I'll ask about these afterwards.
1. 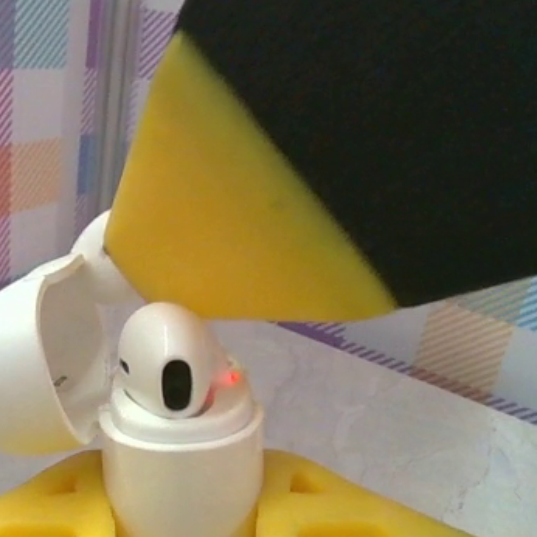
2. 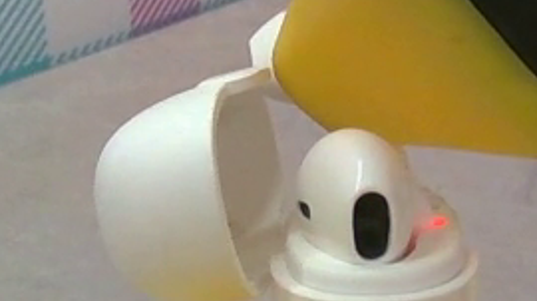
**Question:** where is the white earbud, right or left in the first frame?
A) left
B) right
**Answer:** A

